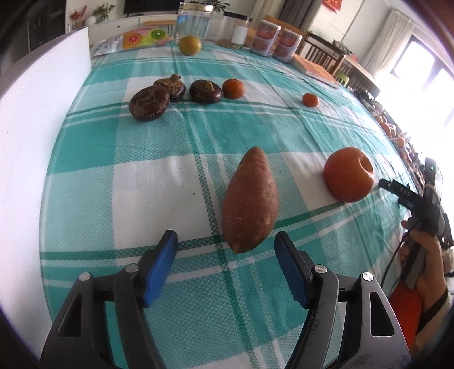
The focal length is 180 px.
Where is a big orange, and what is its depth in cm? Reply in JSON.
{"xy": [348, 174], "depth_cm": 15.5}
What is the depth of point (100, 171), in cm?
12.7
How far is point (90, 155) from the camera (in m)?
0.131
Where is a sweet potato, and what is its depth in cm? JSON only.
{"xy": [250, 200], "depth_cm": 10.7}
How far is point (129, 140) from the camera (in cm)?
15.0
